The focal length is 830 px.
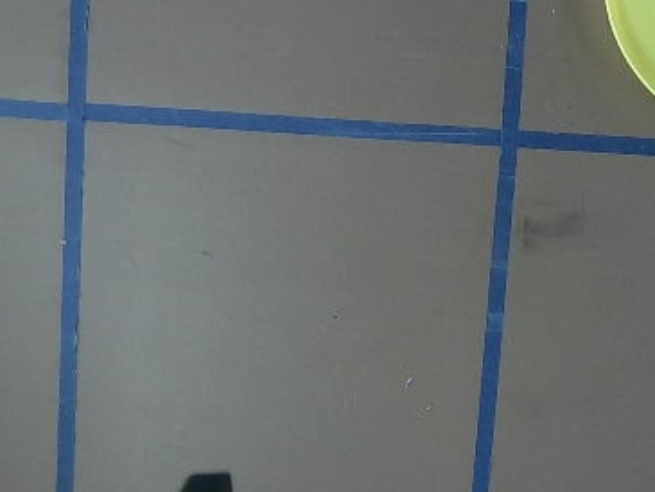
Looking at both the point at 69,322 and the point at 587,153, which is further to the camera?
the point at 69,322

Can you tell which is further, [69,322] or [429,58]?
[69,322]

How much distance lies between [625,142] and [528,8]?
0.094 metres

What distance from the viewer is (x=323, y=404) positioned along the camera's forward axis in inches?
19.70

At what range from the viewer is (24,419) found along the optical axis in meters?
0.520

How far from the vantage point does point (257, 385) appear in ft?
1.648

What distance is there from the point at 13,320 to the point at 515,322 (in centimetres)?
29.1

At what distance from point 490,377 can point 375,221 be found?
0.114m

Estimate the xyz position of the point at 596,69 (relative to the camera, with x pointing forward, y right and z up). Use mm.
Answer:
(447, 151, 99)

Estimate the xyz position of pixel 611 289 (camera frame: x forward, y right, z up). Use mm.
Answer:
(470, 164, -26)

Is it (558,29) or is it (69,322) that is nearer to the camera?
(558,29)

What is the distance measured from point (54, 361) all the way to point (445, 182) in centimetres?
25.1

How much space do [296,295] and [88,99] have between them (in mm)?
161

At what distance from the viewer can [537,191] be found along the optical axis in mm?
463

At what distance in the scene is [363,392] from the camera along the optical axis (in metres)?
0.497

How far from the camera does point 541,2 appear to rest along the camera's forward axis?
443 mm

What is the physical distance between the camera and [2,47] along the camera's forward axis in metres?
0.479

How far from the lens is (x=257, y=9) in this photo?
46.0cm

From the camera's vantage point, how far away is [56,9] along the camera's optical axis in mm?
471

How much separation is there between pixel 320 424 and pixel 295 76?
204 millimetres

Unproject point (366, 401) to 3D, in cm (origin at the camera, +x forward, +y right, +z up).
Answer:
(49.7, 2.4, -9.1)
